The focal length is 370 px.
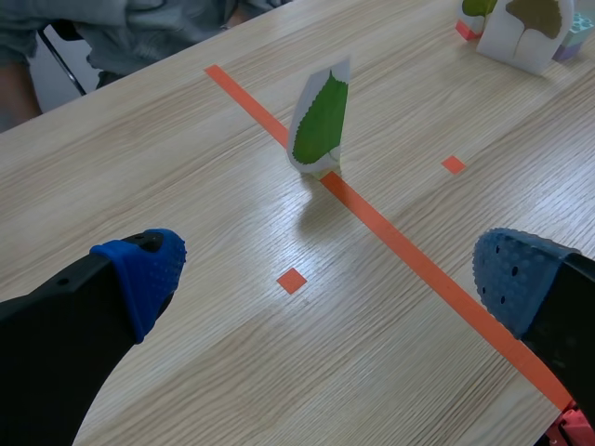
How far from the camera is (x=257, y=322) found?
31.3 cm

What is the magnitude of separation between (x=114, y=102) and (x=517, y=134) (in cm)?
48.5

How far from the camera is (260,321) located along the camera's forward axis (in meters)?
0.313

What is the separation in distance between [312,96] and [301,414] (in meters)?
0.246

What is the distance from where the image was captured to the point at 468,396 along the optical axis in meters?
0.274

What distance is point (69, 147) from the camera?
1.414ft

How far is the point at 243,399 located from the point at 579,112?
18.20 inches

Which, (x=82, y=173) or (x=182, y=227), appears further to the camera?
(x=82, y=173)

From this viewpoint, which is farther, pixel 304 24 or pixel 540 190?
pixel 304 24

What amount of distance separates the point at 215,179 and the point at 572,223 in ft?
1.163

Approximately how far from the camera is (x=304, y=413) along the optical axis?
275 millimetres

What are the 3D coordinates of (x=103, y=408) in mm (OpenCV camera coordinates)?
(-155, 141, 285)

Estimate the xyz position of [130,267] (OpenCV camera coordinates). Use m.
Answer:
(-0.040, 0.009, 0.086)

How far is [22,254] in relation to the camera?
1.182ft

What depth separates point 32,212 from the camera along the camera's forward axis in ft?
1.265

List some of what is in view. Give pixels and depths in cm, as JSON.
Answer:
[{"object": "brown-leaf card", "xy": [521, 28], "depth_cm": 41.7}]

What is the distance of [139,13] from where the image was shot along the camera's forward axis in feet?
2.077

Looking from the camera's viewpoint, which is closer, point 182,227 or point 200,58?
point 182,227
